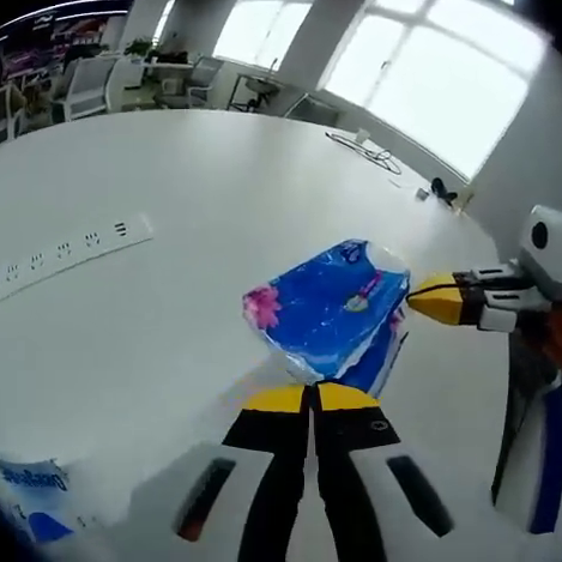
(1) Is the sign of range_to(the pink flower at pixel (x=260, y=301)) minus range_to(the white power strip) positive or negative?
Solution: negative
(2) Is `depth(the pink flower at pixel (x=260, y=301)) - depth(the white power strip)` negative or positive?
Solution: negative
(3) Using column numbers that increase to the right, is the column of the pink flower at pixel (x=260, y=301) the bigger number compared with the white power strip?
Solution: yes
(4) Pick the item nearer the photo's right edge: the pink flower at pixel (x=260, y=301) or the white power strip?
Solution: the pink flower
